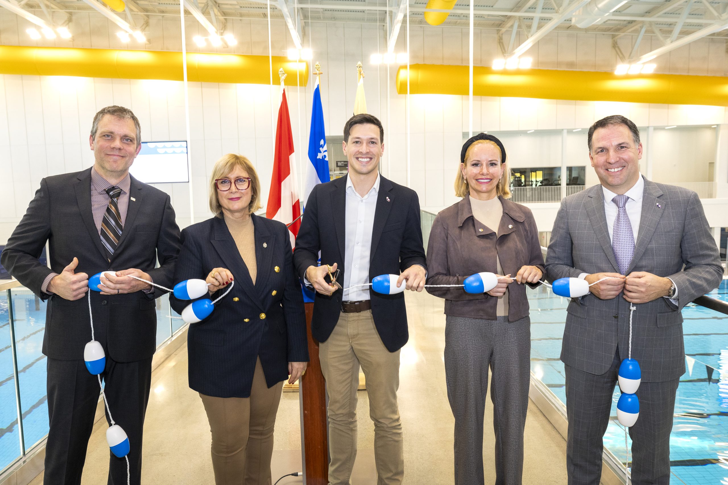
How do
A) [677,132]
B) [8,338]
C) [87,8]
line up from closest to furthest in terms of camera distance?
1. [8,338]
2. [87,8]
3. [677,132]

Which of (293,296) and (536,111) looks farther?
(536,111)

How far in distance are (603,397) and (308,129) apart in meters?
10.0

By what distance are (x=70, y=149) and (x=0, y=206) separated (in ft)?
7.57

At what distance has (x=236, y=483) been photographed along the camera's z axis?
6.22 ft

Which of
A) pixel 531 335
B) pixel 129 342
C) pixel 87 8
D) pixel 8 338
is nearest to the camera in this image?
pixel 129 342

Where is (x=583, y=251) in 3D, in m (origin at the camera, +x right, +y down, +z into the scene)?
(0.96, 0.04, 1.86)

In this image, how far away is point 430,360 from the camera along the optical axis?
4.43 metres

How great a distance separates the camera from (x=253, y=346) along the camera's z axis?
1.87 m

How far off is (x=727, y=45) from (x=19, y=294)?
1677 centimetres

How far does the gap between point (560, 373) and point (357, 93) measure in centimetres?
359

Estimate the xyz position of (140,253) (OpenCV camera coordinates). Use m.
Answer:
(-0.99, 0.05, 1.90)

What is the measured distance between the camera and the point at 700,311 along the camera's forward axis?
8.65ft

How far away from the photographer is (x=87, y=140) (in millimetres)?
10406

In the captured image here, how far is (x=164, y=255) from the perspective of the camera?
1.99 metres

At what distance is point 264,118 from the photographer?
429 inches

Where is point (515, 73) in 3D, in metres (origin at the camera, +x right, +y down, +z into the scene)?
(3.90, -4.35, 10.98)

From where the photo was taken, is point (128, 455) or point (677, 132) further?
point (677, 132)

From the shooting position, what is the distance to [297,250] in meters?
2.12

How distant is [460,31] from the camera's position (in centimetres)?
1148

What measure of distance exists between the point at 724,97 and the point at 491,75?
6.45m

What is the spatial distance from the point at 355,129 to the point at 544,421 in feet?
8.42

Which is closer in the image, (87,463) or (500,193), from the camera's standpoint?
(500,193)
